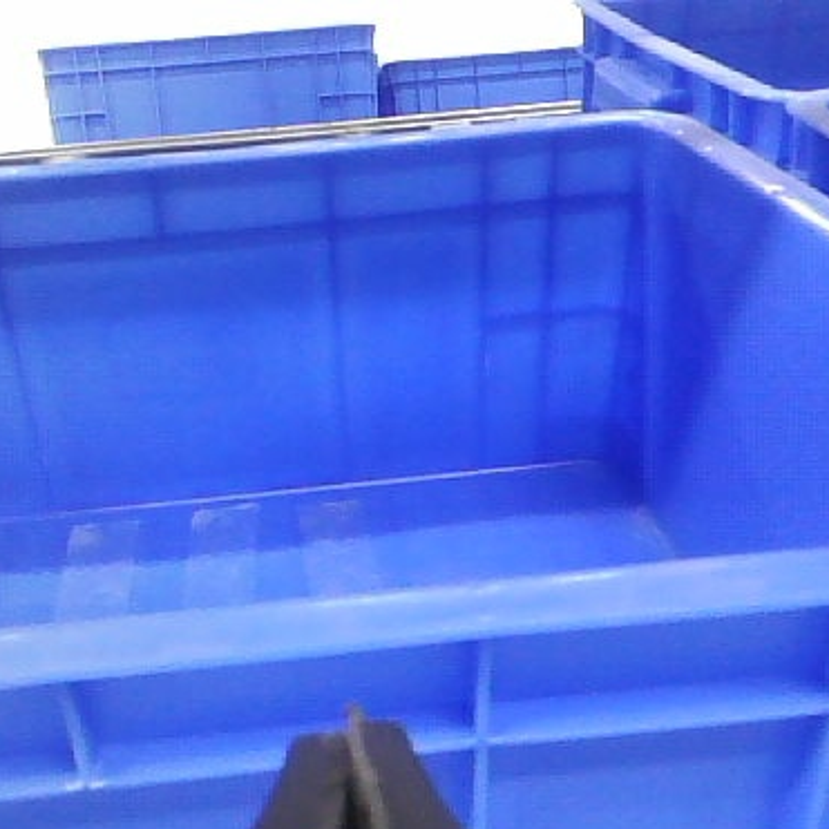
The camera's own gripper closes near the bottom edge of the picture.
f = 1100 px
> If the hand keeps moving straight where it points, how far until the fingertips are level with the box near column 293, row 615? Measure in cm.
6.4 cm
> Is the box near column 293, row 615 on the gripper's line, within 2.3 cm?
yes
